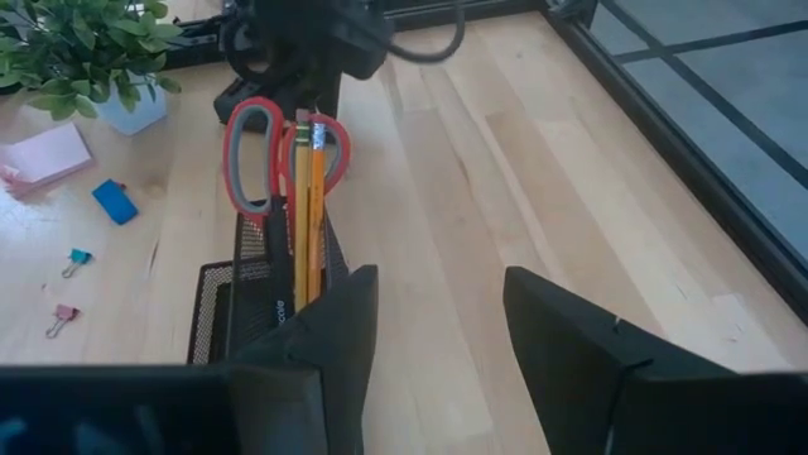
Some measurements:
**Is the right half of the image free of the dark pen @ [277, 273]?**
yes

**If the red-handled scissors @ [253, 151] were picked up and set down right beside the dark pen @ [277, 273], would it have moved mostly away from the camera or toward the camera?**
toward the camera

**With a gradient filter shading the upper part of the frame, which of the red-handled scissors @ [253, 151] or the dark pen @ [277, 273] receives heavier shading?**
the red-handled scissors

